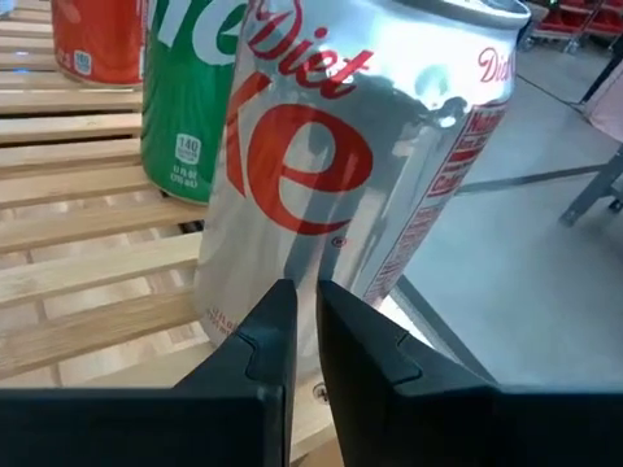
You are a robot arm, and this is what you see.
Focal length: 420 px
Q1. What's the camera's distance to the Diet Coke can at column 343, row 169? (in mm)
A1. 92 millimetres

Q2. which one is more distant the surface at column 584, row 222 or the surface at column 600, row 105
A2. the surface at column 600, row 105

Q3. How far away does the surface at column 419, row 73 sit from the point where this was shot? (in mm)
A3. 84 millimetres

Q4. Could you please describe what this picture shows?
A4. A dark two-fingered gripper is positioned in front of a silver Diet Coke can on a slatted wooden surface, with a green can and a red can behind it and a grey floor to the right.

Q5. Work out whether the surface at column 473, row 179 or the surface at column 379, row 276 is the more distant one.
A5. the surface at column 473, row 179

